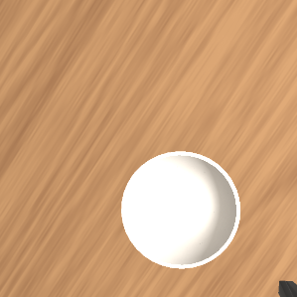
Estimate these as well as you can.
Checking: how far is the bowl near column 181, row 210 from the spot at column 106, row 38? 6.2 in
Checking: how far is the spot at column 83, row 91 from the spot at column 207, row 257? 6.8 in
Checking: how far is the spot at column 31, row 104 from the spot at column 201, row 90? 5.7 in
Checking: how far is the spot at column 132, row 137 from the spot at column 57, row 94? 2.9 in
